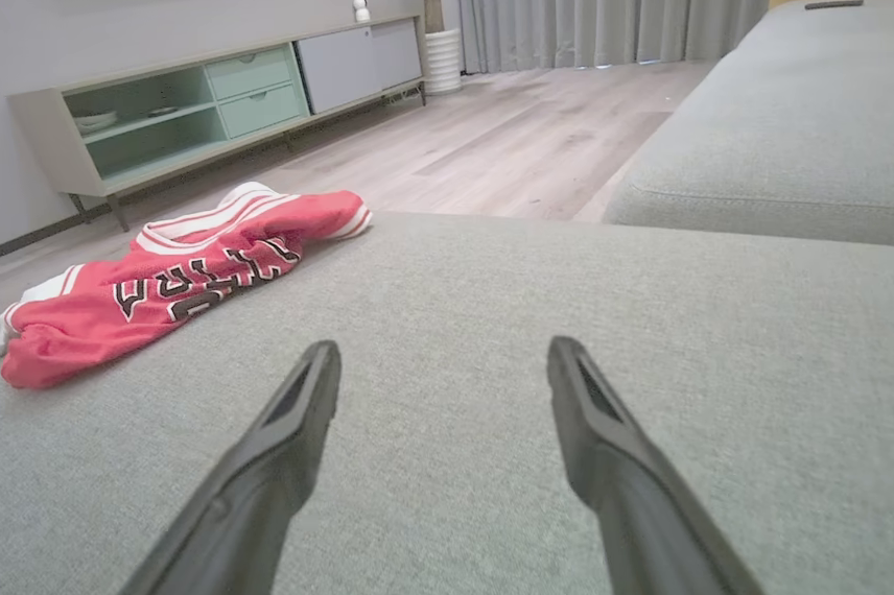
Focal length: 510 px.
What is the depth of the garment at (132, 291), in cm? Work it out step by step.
Actual span ≈ 27.0 cm
Endpoints: (5, 357), (323, 194)
Span in pixels = sqrt((323 - 5)^2 + (357 - 194)^2) = 357 px
Depth = focal length * actual span / span in pixels = 510 * 27.0 / 357 = 38.6 cm
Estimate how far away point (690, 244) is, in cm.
36.2
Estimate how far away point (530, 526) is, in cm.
18.9
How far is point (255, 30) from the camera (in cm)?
256.3
